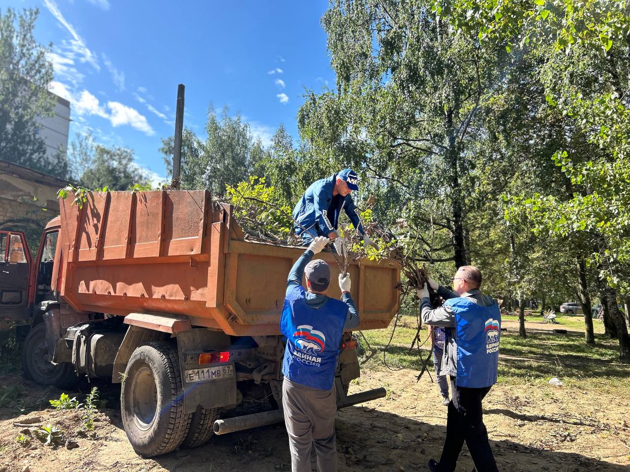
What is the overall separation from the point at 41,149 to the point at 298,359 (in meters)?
30.5

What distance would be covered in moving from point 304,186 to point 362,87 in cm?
365

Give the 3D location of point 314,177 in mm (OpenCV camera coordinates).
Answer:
(-8, -1906, 12781)

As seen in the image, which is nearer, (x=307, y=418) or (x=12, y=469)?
(x=307, y=418)

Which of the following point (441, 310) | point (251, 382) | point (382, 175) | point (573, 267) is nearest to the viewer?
point (441, 310)

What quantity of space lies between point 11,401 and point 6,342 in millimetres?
2676

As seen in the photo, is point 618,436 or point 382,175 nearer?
point 618,436

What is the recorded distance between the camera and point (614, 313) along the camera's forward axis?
1209 cm

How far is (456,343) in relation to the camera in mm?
3199

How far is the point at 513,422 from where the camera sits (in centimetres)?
541

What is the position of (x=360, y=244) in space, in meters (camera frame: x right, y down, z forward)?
(0.51, 0.09, 4.48)

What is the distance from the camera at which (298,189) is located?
13.1m

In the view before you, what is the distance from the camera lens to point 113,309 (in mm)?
4996

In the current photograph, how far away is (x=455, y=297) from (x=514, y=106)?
8.79 m

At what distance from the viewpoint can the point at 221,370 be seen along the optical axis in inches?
145

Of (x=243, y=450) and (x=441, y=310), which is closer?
(x=441, y=310)

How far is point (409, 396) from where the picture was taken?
263 inches

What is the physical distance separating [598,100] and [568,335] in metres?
16.2

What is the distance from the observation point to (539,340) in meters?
16.7

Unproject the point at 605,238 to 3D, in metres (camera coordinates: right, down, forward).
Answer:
(6.05, 0.05, 8.22)

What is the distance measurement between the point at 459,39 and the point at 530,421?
29.5 feet

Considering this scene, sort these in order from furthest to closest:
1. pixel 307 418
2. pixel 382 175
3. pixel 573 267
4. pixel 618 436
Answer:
pixel 573 267, pixel 382 175, pixel 618 436, pixel 307 418

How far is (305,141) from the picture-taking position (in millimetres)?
14055
